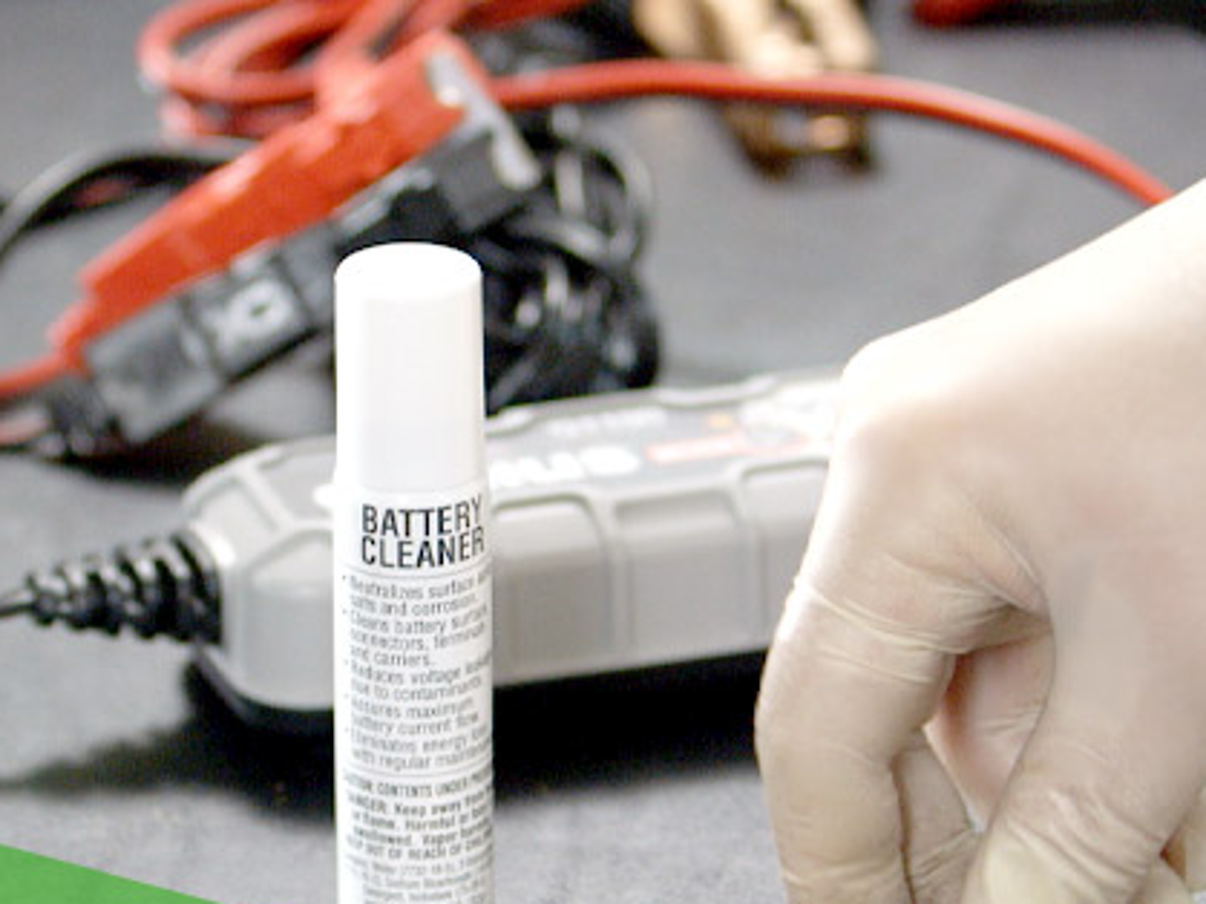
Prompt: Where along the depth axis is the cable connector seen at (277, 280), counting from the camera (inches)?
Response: 31

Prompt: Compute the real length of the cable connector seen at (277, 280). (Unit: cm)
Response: 10

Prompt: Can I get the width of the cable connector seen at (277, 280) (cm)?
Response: 3

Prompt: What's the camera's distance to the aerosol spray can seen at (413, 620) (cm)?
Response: 61

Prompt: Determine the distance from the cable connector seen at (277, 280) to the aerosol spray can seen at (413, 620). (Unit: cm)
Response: 19

